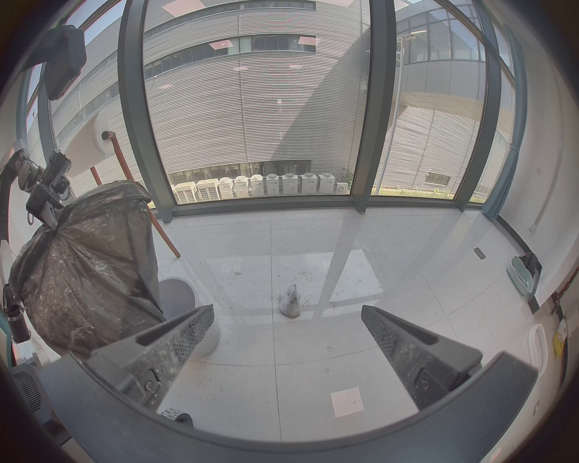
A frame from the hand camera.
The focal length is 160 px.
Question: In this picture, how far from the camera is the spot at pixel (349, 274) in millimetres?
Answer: 711

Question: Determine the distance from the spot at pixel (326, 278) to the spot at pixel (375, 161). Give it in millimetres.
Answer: 791

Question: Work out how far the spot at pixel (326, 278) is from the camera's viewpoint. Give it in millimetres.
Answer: 702

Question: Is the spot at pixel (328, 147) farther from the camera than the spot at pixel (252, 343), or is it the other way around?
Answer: spot at pixel (328, 147)

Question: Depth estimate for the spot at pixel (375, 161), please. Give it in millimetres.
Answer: 870

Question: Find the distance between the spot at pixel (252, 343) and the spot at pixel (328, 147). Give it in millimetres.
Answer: 1162

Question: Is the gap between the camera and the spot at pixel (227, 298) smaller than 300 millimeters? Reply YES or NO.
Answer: NO

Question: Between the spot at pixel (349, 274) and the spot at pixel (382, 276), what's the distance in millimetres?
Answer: 171

